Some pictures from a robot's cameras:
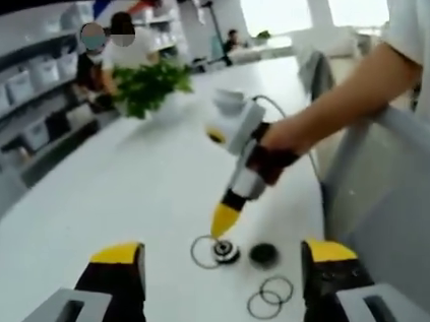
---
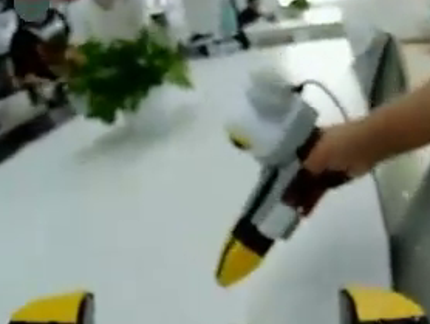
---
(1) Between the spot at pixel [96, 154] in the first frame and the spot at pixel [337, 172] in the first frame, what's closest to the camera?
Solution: The spot at pixel [337, 172] in the first frame
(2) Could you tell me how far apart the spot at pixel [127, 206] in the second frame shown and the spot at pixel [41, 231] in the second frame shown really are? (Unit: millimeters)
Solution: 185 mm
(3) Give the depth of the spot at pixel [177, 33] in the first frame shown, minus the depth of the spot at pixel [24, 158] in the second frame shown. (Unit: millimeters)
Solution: 2983 mm
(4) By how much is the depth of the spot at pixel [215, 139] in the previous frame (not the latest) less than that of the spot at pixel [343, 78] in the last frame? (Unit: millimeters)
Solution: 726 mm
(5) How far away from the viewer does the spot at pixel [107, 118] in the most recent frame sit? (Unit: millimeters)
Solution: 893 mm
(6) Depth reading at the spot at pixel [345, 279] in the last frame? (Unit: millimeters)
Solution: 337 mm
